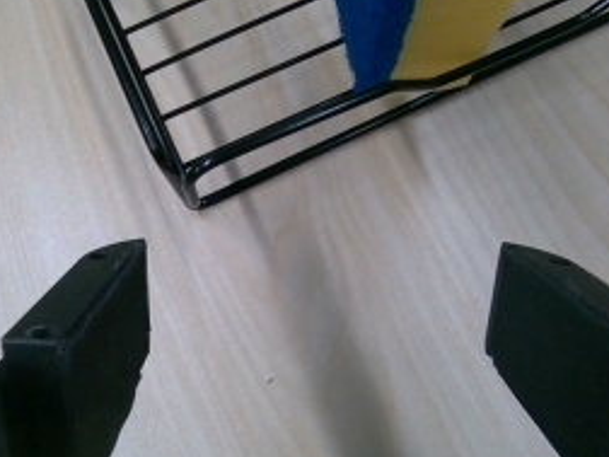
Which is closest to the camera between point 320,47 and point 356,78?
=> point 356,78
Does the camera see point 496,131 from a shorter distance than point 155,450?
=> no
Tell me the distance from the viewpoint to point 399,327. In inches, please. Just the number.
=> 6.8
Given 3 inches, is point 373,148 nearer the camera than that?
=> no
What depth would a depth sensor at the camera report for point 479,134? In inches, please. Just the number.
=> 7.6
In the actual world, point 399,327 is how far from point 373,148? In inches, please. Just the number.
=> 2.5
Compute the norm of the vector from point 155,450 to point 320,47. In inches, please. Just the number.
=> 6.1
